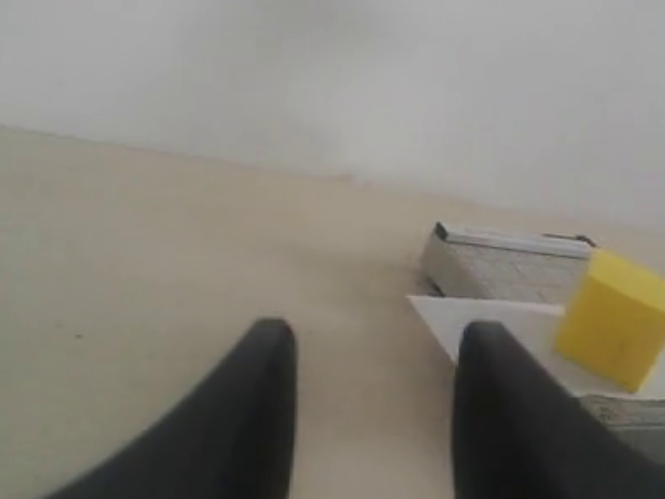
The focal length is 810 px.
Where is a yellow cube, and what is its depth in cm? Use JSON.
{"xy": [621, 315], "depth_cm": 52.6}
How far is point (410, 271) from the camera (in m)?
0.663
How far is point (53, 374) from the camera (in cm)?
42.5
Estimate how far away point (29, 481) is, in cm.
36.2
